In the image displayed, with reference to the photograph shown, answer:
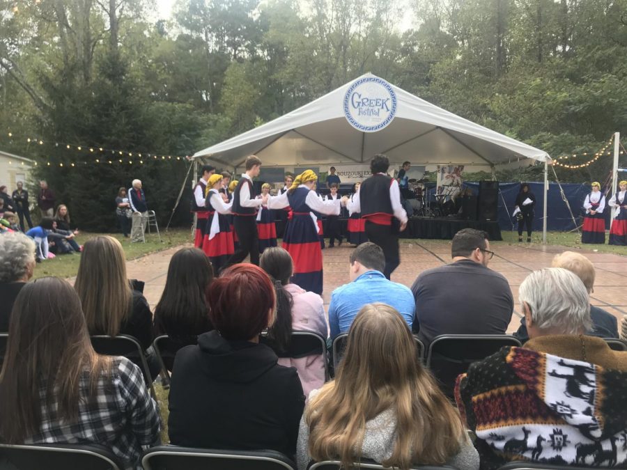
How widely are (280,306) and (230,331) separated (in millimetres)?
909

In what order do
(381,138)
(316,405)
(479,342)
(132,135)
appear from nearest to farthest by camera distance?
(316,405) → (479,342) → (381,138) → (132,135)

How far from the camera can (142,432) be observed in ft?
5.73

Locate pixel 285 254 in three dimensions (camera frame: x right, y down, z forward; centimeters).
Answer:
(-18, 13, 308)

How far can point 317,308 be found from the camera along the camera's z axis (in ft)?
8.89

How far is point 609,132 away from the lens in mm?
21219

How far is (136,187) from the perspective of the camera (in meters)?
12.4

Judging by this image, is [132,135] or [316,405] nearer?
[316,405]

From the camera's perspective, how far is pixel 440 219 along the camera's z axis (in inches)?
530

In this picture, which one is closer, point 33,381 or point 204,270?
point 33,381

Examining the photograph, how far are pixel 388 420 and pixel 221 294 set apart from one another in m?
0.68

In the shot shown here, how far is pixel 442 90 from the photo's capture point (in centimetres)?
2723

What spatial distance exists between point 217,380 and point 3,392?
69 cm

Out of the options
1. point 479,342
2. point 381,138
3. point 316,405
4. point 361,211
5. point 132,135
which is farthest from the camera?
point 132,135

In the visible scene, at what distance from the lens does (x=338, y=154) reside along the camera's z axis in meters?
14.5

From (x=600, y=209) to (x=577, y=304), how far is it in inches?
490

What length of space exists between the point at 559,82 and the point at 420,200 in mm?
11804

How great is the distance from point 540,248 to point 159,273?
8.67 m

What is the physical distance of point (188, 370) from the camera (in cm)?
157

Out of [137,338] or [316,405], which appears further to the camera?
[137,338]

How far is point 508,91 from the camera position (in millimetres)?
24453

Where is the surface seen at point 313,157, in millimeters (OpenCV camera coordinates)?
(10, -2324, 14305)

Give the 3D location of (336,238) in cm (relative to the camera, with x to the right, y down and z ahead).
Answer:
(66, 10, 1347)
